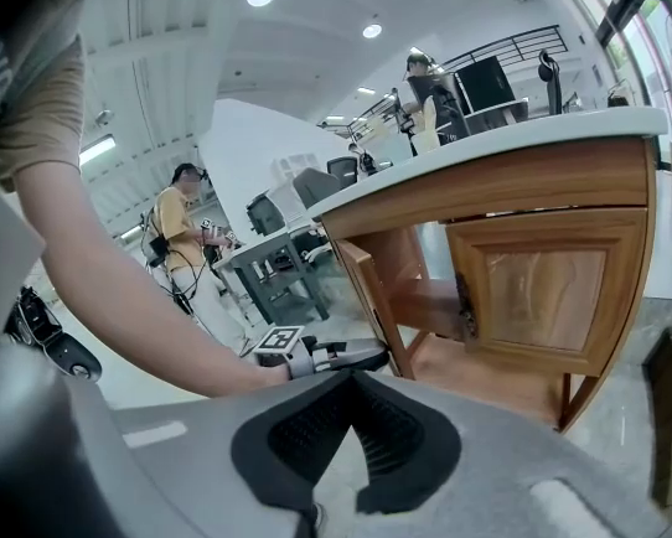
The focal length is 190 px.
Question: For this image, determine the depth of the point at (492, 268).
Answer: About 220 mm.

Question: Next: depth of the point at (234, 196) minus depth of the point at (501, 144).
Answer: by 2466 mm

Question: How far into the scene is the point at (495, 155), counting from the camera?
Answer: 154 mm or so.

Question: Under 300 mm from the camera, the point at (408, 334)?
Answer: No

